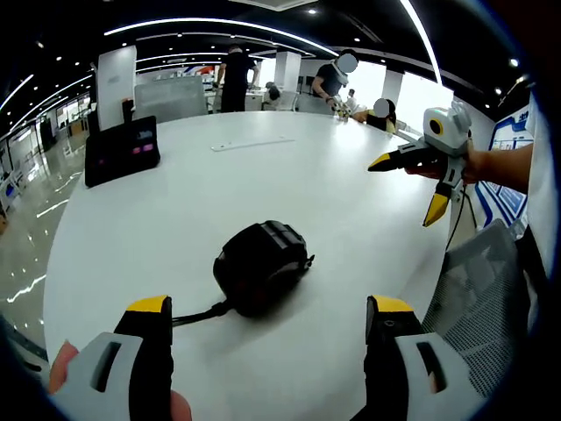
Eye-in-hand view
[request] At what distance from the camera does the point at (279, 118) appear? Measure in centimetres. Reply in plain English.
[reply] The depth is 99.0 cm.
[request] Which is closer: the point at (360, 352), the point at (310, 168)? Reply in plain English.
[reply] The point at (360, 352).
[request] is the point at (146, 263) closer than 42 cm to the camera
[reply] Yes.
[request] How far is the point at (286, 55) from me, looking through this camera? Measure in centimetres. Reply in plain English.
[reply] 429.9 cm from the camera.
